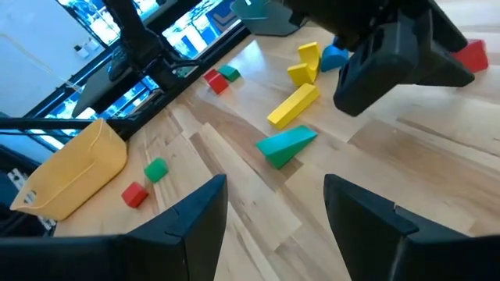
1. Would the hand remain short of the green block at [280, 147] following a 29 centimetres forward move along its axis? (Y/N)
N
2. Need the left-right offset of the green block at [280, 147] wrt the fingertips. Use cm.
right 1.6 centimetres
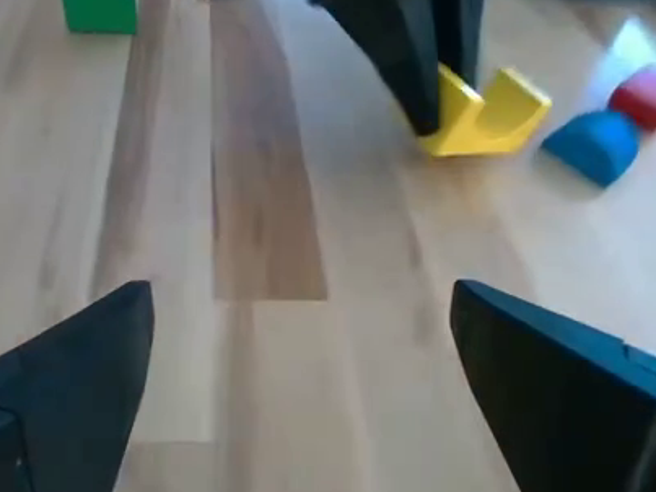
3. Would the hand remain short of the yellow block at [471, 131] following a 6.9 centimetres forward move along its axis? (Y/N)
Y
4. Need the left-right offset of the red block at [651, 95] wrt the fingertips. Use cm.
right 20.4 centimetres
